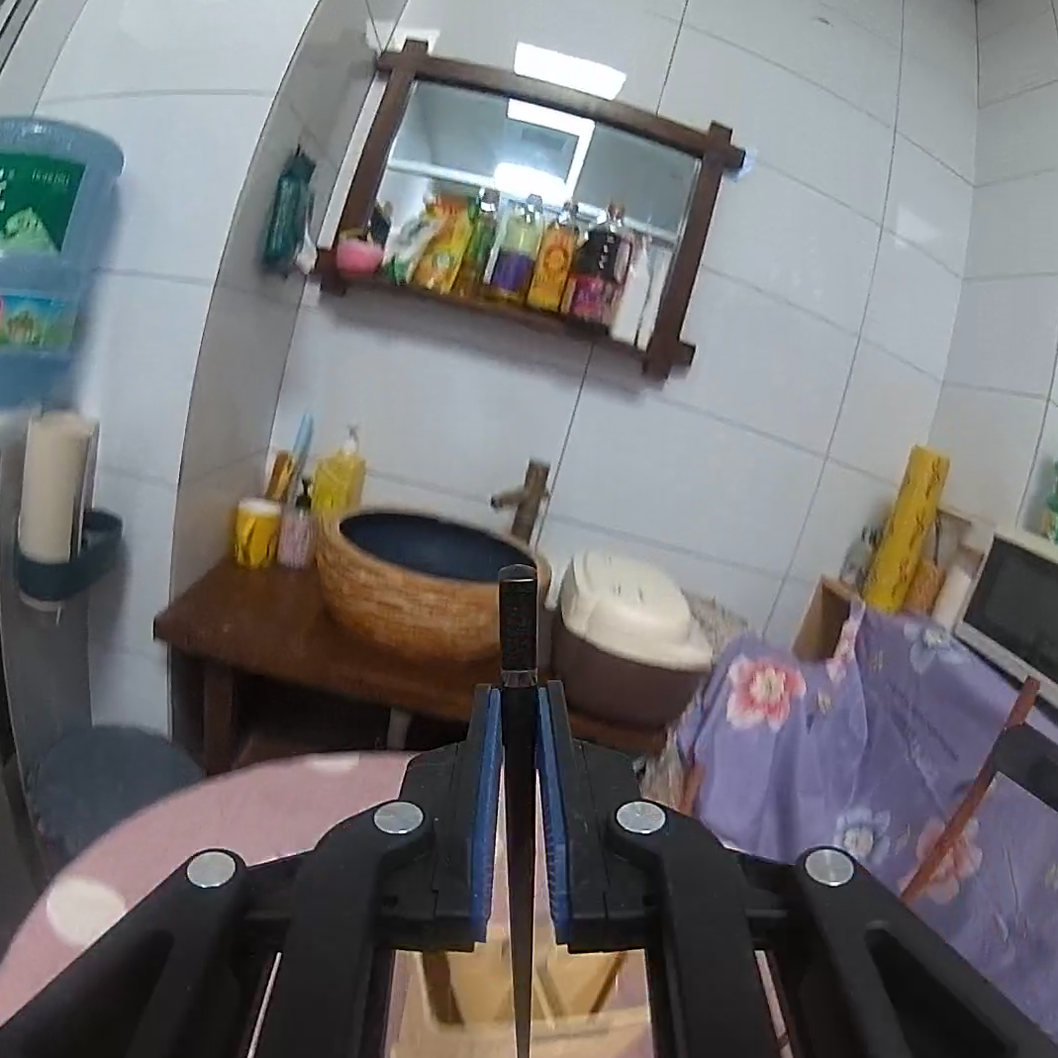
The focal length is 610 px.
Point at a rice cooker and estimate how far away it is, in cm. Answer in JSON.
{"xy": [629, 652], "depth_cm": 79.9}
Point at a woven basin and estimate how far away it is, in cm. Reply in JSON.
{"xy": [410, 581], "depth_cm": 81.7}
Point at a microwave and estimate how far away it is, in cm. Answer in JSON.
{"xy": [1031, 608], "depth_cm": 78.8}
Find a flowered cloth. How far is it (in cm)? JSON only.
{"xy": [855, 750], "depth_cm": 94.0}
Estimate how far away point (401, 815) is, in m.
0.075
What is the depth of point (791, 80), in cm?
98.9
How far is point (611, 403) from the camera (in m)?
1.196
